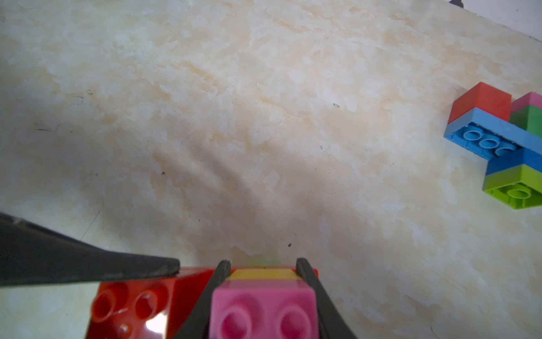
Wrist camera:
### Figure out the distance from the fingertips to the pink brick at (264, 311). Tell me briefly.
The distance separating the pink brick at (264, 311) from the fingertips is 4.2 centimeters.

